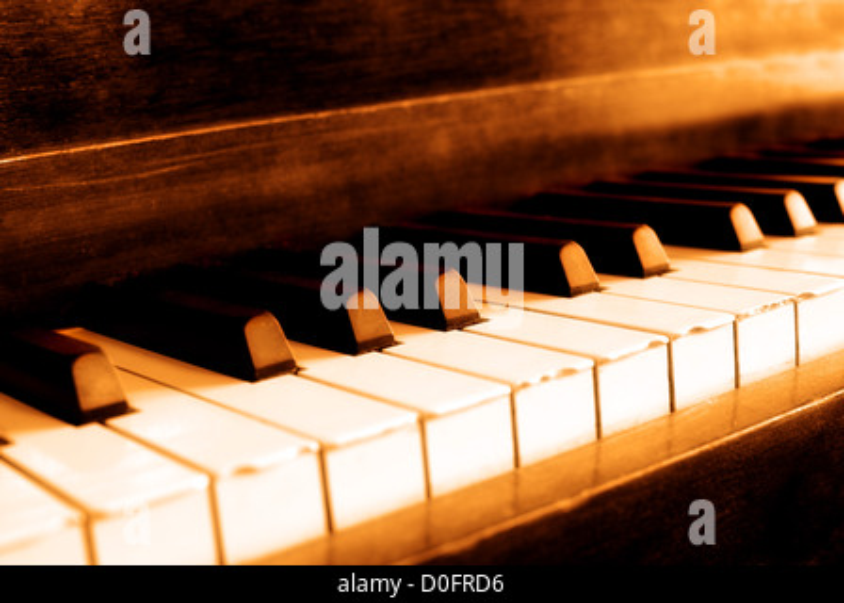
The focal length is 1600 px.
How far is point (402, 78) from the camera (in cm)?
50.3
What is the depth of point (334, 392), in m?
0.364
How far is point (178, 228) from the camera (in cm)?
45.1
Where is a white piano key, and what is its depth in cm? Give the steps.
Pixel: (315, 413)
Opposite edges: (70, 330), (424, 481)
Apparent size = √((424 − 70)² + (481 − 330)²) = 385 px
Physical size ≈ 8.4 cm
Depth = focal length × physical size ÷ apparent size = 1600 × 8.4 ÷ 385 = 34.9 cm
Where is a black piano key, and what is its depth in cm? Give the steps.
Pixel: (579, 230)
Opposite edges: (426, 217), (667, 257)
Apparent size = √((667 − 426)² + (257 − 217)²) = 244 px
Physical size ≈ 6.9 cm
Depth = focal length × physical size ÷ apparent size = 1600 × 6.9 ÷ 244 = 45.2 cm
